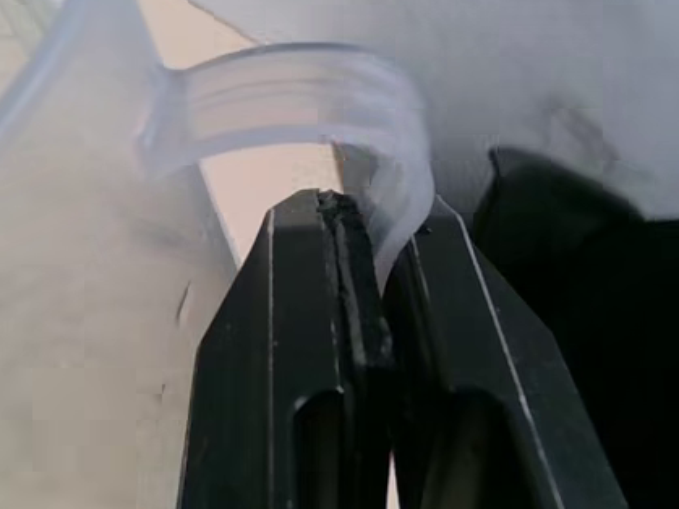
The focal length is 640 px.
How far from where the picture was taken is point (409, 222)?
70 millimetres

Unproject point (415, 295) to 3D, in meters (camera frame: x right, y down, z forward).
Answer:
(0.008, 0.004, 0.065)

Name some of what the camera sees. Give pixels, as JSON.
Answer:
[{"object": "cup", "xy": [277, 99]}]

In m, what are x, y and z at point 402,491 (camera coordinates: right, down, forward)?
(0.006, 0.024, 0.066)

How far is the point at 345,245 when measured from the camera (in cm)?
6.9

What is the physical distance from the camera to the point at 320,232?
7.0 centimetres

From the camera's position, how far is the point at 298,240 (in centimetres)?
6.9

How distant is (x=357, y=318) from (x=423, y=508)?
0.020 metres

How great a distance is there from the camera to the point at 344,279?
0.066 meters

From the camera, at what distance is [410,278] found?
0.218ft

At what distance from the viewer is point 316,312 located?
0.062 m

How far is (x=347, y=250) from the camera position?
0.069 meters
